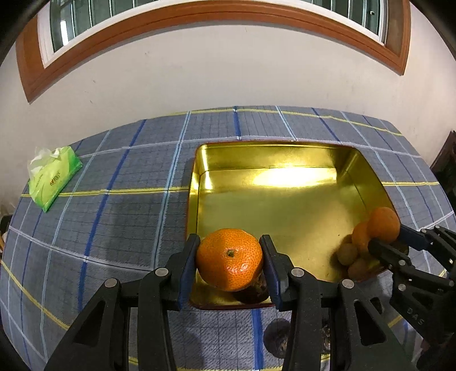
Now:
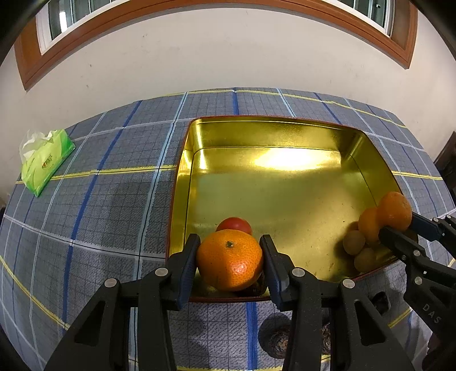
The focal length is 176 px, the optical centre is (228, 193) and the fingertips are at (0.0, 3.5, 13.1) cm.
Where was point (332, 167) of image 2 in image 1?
[329, 183]
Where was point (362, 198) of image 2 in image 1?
[356, 212]
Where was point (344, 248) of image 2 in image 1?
[339, 259]
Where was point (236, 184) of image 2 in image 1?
[240, 202]
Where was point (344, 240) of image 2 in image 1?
[339, 252]
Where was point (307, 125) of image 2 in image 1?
[305, 147]
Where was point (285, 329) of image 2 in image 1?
[287, 331]
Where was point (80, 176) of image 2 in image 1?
[90, 195]
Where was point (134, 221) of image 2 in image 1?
[147, 239]
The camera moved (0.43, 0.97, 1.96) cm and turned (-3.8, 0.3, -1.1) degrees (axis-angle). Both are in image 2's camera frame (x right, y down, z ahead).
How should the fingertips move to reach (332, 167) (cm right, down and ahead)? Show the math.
Match in image 1: (329, 183)
Lens distortion: too large to triangulate
Estimated depth ≈ 20.6 cm
Right of the camera ≈ 14.1 cm
Down from the camera ≈ -3.4 cm
From the fingertips = (right, down, depth) − fingertips = (14.1, -3.4, 20.6) − (0.0, 3.5, 13.1) = (14.1, -6.9, 7.5) cm
Between the fingers? no
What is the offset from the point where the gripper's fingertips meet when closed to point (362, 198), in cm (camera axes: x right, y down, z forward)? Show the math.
Match in image 1: (356, 212)
Lens distortion: too large to triangulate
Estimated depth ≈ 17.8 cm
Right of the camera ≈ 17.1 cm
Down from the camera ≈ 0.7 cm
From the fingertips = (right, down, depth) − fingertips = (17.1, 0.7, 17.8) − (0.0, 3.5, 13.1) = (17.1, -2.8, 4.7) cm
Between the fingers? no
